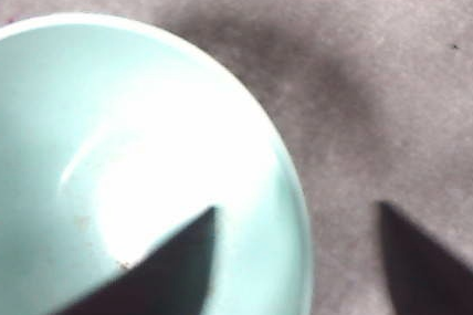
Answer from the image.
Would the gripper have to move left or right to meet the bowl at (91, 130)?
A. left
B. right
A. left
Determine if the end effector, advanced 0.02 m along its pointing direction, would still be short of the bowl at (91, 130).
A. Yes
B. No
A. Yes
